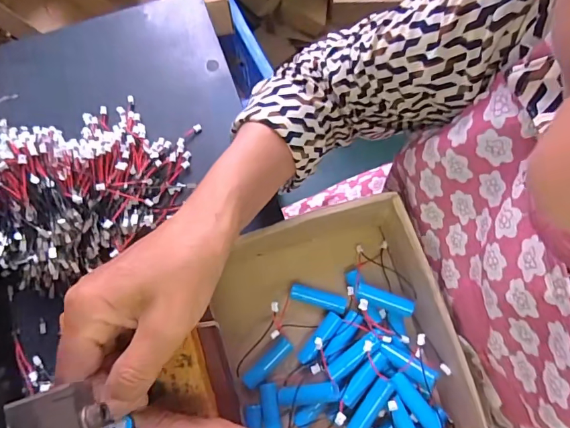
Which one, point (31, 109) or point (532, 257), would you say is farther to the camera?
point (31, 109)

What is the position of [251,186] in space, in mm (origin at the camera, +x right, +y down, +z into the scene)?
(-20, -17, 253)

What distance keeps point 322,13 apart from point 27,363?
1.089 metres

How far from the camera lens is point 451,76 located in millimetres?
264

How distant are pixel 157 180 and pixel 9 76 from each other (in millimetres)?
200

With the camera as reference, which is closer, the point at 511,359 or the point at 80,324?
the point at 80,324

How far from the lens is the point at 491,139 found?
24.5cm

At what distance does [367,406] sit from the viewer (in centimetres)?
32.1

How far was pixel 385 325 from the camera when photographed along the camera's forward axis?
1.156 feet

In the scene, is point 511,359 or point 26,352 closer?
point 511,359

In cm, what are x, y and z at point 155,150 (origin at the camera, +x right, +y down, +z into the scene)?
(-12.5, -6.1, 40.1)

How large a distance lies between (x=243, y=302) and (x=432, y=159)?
0.653 feet

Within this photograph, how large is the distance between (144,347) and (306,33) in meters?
1.116

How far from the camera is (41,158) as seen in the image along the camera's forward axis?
1.166ft

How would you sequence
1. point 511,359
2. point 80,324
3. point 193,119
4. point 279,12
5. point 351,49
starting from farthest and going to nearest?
point 279,12, point 193,119, point 351,49, point 511,359, point 80,324

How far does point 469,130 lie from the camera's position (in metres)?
0.256

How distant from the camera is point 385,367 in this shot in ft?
1.086

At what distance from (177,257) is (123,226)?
0.188 m

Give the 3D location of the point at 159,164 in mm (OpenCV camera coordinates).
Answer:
(-120, -48, 396)

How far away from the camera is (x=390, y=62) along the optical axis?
0.929 feet

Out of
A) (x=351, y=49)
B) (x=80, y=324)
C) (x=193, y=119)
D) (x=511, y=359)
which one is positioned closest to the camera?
(x=80, y=324)

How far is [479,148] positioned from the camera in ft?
0.832

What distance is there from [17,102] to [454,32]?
0.419m
